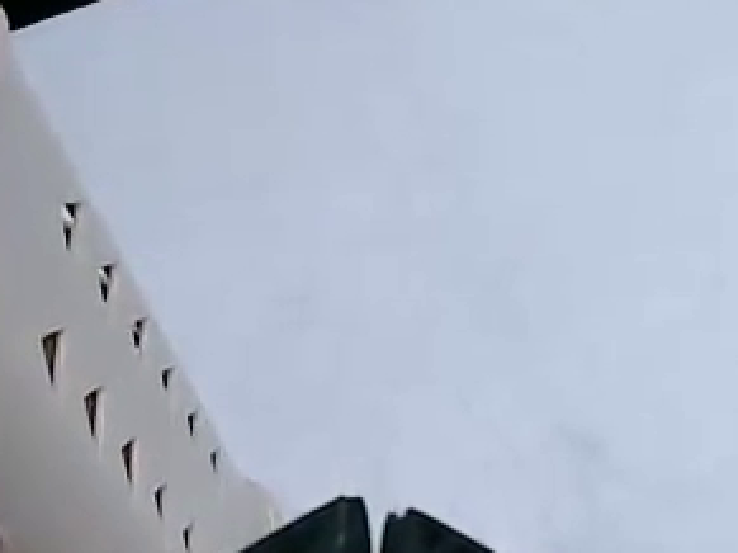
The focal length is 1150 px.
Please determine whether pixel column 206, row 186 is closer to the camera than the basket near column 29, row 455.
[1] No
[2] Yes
1
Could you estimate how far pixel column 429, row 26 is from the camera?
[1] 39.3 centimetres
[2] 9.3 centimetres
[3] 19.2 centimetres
1
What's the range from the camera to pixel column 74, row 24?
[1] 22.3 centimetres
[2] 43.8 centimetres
2
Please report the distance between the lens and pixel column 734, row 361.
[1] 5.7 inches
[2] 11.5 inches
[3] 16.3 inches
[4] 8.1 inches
2
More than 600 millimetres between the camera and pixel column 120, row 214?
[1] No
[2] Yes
1
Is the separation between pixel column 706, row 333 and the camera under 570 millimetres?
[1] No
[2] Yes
2
